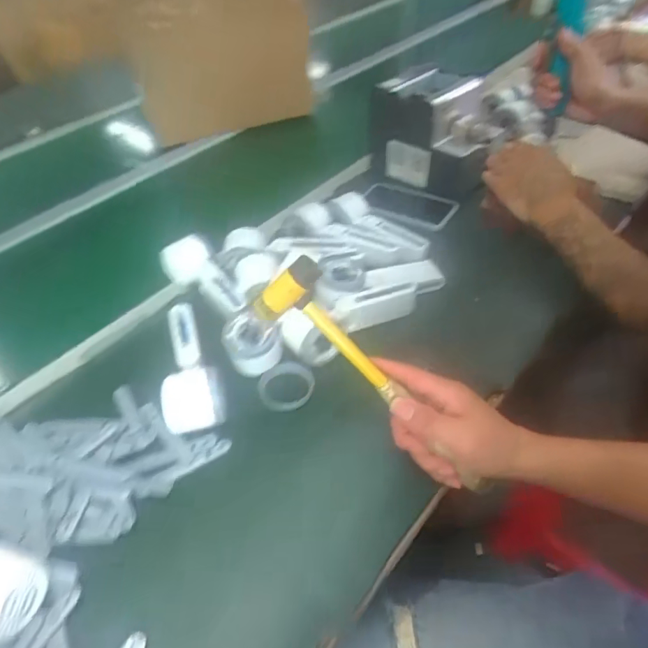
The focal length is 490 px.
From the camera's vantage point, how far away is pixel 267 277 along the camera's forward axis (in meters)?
0.627

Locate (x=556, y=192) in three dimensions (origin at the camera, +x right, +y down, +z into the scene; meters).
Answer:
(0.304, -0.172, 0.644)

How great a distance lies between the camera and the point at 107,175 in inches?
43.02

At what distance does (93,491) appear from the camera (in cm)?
44.1

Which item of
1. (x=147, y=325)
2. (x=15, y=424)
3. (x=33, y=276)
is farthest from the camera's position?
(x=33, y=276)

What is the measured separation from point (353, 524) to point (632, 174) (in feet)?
2.451

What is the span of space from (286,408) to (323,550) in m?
0.141

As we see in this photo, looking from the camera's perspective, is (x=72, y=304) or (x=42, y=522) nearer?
(x=42, y=522)

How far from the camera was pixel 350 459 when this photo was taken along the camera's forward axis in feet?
1.571

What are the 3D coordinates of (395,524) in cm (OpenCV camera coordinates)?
(6.3, 17.7, 43.3)

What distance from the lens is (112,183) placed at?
37.44 inches

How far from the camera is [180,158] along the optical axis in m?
0.978

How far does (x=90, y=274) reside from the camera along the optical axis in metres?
1.114

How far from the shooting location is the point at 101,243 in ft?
3.473

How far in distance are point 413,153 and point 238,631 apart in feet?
2.271

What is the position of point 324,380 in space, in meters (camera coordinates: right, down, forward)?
(0.000, 0.060, 0.527)

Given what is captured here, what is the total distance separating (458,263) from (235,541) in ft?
1.384

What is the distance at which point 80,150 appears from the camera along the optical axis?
1.033 metres

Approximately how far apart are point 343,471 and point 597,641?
0.257 metres

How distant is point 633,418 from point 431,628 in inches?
15.78

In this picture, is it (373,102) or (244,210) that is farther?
(244,210)

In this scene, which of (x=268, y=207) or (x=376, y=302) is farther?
(x=268, y=207)

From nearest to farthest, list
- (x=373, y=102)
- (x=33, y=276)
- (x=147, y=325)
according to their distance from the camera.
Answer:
(x=147, y=325)
(x=373, y=102)
(x=33, y=276)
